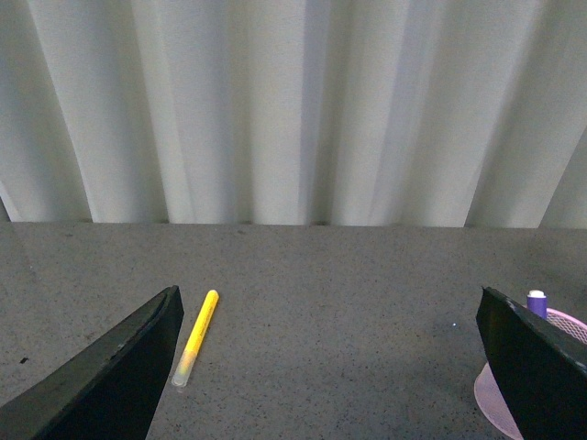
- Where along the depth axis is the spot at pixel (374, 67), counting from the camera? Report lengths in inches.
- 20.0 inches
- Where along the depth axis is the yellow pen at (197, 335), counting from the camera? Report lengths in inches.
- 16.3 inches
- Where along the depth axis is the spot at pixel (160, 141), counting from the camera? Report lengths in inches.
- 22.1 inches
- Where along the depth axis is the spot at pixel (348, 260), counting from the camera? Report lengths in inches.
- 22.2 inches
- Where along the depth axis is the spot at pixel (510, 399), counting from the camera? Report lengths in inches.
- 3.4 inches
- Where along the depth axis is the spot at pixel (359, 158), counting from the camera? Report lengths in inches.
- 23.0 inches
